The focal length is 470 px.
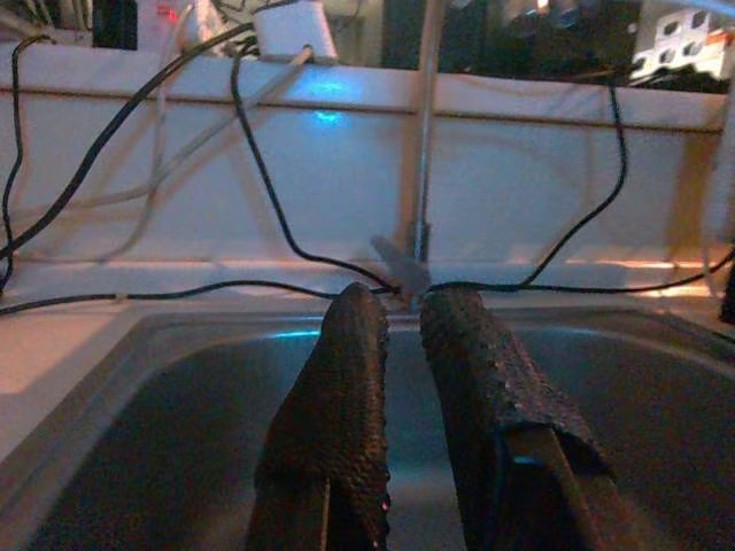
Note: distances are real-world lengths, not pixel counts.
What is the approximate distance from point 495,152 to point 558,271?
0.519 ft

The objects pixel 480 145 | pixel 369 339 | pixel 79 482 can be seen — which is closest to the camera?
pixel 369 339

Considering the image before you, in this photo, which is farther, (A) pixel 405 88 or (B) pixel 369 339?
(A) pixel 405 88

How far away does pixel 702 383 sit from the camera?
1.234 feet

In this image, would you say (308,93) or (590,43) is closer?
(308,93)

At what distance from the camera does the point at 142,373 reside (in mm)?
327

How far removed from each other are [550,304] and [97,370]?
1.368 feet

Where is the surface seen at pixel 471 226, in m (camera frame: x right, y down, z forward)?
(0.109, -0.056, 0.504)

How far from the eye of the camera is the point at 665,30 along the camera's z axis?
523 millimetres

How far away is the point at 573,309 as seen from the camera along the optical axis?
0.478m

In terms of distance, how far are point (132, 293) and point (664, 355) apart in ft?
1.621

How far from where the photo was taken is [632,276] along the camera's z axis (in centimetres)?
54.5

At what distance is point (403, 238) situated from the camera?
18.77 inches

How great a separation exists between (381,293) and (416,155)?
0.480 ft

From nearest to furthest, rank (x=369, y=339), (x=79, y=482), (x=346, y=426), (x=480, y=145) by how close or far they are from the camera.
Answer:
(x=346, y=426)
(x=369, y=339)
(x=79, y=482)
(x=480, y=145)

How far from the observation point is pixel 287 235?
0.404m

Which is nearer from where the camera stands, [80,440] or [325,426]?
[325,426]

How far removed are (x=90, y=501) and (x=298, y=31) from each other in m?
0.369

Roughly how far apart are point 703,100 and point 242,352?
526 mm

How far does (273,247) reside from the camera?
478 millimetres

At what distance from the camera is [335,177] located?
45.6 cm

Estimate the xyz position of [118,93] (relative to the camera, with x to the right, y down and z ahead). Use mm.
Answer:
(-216, -160, 398)

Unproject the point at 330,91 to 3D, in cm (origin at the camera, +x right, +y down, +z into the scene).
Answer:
(-3.6, -17.1, 42.3)
